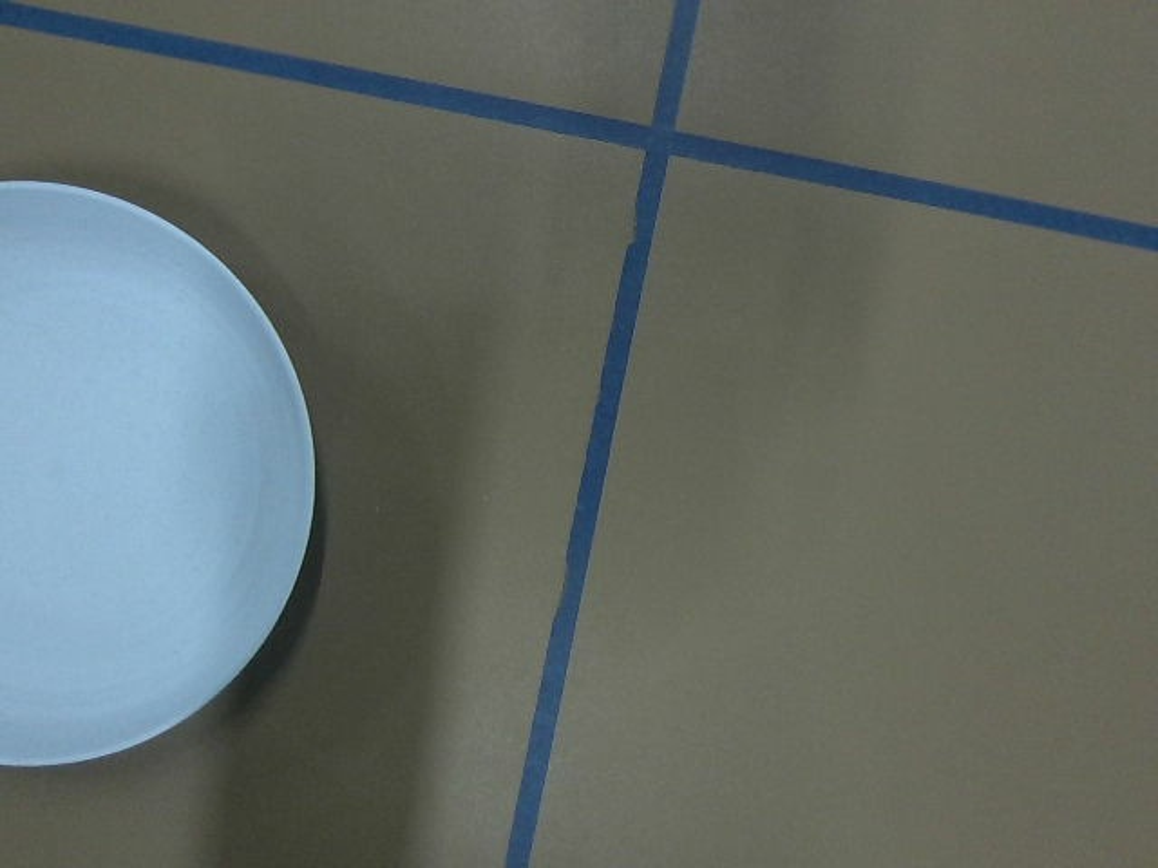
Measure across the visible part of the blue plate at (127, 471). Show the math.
Physical span ≈ 20.6 cm
Edge pixels: (158, 217), (158, 735)
Apparent span = 735 - 217 = 518 px
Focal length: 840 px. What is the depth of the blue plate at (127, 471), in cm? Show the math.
Depth = focal length · physical span / apparent span = 840 · 20.6 / 518 = 33.4 cm
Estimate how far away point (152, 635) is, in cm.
35.2
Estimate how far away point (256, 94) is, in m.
0.352
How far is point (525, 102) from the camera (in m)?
0.352
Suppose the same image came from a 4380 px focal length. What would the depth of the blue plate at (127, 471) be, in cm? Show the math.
Depth = focal length · physical span / apparent span = 4380 · 20.6 / 518 = 174.2 cm
